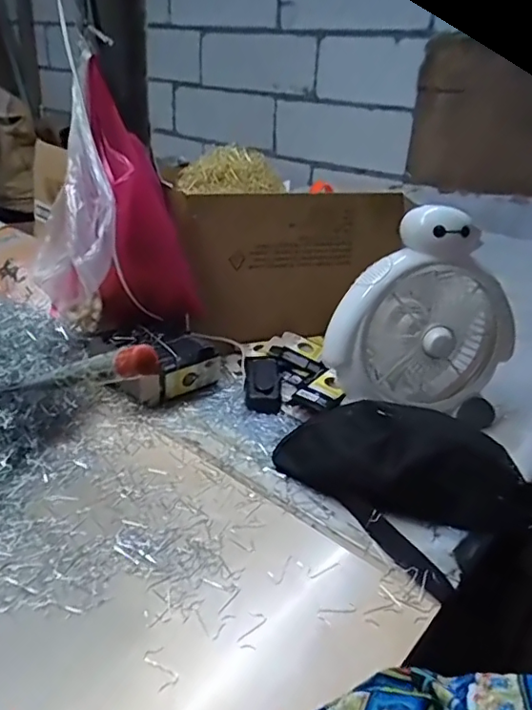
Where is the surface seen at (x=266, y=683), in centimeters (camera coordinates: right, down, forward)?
(0.0, 25.1, 42.3)

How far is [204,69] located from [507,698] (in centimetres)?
245.7

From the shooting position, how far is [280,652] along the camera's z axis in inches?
17.57

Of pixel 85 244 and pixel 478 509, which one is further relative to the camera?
pixel 85 244

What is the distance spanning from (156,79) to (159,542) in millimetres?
2372

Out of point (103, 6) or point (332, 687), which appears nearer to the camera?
point (332, 687)

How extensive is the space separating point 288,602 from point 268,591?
0.067 feet

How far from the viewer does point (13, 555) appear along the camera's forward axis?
1.688ft

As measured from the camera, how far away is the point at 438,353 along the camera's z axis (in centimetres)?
68.4

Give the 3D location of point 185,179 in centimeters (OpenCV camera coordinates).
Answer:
(-17.7, -38.5, 121.8)

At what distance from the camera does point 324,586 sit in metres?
0.501

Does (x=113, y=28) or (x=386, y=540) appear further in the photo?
(x=113, y=28)

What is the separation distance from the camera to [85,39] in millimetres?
680

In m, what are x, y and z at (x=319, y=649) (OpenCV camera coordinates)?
(0.044, 0.239, 0.449)

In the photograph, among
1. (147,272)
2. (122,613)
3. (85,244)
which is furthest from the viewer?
(147,272)

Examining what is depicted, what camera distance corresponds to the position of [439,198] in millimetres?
1543

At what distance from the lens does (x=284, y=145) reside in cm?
237.9

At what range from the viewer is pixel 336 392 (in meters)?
0.733

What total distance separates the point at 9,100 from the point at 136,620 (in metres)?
2.674

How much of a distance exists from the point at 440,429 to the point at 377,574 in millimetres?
158

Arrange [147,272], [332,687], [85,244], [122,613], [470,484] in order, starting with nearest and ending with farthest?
[332,687] → [122,613] → [470,484] → [85,244] → [147,272]

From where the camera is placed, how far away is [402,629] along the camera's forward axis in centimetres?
47.1

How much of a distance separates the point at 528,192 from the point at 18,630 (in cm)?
154.5
